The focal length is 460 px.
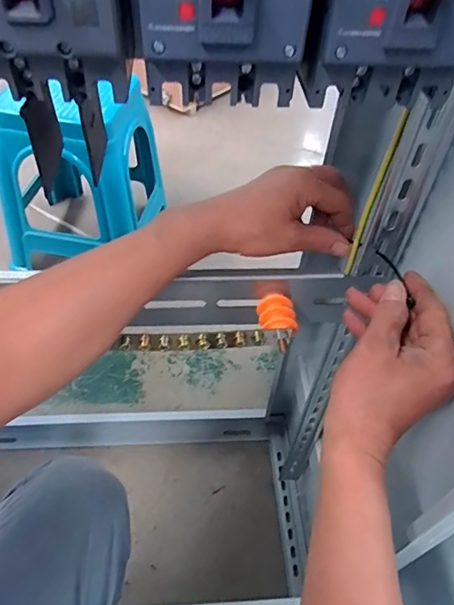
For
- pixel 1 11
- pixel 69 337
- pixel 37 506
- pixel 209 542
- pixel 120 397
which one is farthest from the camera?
pixel 120 397

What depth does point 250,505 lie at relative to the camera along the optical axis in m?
0.890

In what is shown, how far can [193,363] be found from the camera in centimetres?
109.3

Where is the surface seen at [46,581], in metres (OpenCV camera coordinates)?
(-0.167, 0.258, 0.421)

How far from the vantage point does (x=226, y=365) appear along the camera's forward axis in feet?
3.585

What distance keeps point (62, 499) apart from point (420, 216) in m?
0.429

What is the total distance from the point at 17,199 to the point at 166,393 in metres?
0.564

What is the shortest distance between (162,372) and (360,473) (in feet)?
2.649

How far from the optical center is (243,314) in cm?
47.0

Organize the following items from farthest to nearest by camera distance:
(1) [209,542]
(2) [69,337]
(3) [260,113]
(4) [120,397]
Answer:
1. (3) [260,113]
2. (4) [120,397]
3. (1) [209,542]
4. (2) [69,337]

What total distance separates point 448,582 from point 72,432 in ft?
2.317

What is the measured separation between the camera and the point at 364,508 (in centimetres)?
28.5

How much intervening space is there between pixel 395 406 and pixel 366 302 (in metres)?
0.100

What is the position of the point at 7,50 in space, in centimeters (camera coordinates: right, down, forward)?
(-9.7, -11.2, 20.2)

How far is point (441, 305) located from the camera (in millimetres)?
338

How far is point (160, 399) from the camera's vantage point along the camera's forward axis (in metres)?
1.017

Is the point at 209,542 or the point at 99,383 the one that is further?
the point at 99,383

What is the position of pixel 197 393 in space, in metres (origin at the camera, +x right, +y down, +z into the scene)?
(-0.068, 0.208, 1.036)

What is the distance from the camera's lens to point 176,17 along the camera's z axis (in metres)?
0.197

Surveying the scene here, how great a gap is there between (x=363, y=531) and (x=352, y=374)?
0.099 m

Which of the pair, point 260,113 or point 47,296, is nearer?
point 47,296

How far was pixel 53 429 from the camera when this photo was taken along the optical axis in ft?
3.056

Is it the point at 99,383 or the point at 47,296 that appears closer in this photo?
the point at 47,296
